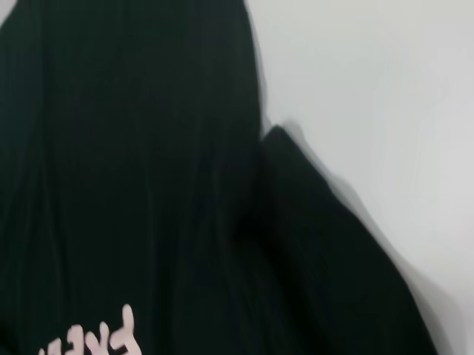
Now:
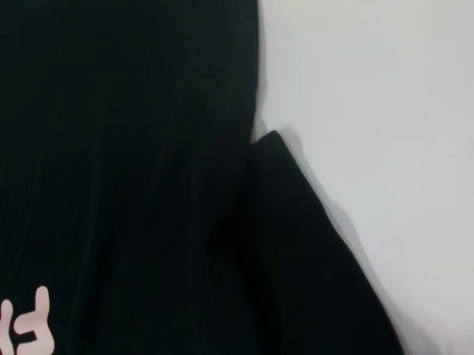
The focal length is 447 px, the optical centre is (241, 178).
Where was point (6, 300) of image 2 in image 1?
[102, 322]
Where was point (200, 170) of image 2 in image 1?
[222, 175]
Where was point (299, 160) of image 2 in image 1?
[302, 146]
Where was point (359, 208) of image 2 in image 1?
[358, 176]
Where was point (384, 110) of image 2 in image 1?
[364, 81]
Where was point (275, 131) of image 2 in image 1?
[278, 125]
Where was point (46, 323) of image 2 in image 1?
[132, 336]
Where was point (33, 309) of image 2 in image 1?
[122, 326]
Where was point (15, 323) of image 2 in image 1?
[110, 341]
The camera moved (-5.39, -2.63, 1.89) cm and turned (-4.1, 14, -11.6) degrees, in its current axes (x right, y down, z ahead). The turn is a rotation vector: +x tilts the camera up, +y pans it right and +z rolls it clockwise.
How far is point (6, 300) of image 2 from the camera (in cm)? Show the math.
Same point in image 1: (102, 322)
Lens distortion: small
Corrected for the turn = (102, 322) rotated by (4.1, -14, 11.6) degrees = (-53, 257)
Shift in x = -53 − 6 = -59 px
Pixels from centre = -53 − 241 = -294 px
Depth = (focal length × move right − pixels from centre × move ahead) / shift = (447 × (-5.39) − (-294) × 1.89) / (-59) = (-2409.33 − (-555.66)) / (-59) = -1853.67 / (-59) = 31.4 cm
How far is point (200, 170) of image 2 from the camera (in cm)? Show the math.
Same point in image 1: (222, 175)
Lens distortion: small
Corrected for the turn = (222, 175) rotated by (4.1, -14, 11.6) degrees = (114, 127)
Shift in x = 114 − 200 = -86 px
Pixels from centre = 114 − 241 = -127 px
Depth = (focal length × move right − pixels from centre × move ahead) / shift = (447 × (-5.39) − (-127) × 1.89) / (-86) = (-2409.33 − (-240.03)) / (-86) = -2169.3 / (-86) = 25.2 cm
